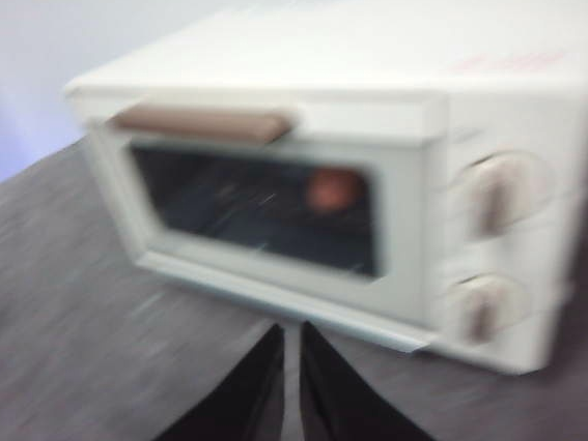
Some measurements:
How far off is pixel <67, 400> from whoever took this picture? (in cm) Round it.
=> Somewhere near 37 cm.
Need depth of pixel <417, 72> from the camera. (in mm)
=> About 233 mm.
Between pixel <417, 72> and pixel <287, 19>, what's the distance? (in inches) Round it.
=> roughly 8 in
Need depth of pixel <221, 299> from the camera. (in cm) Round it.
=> The depth is 44 cm.
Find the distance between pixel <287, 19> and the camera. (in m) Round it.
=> Close to 0.40 m.
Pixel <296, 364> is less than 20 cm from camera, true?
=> No.
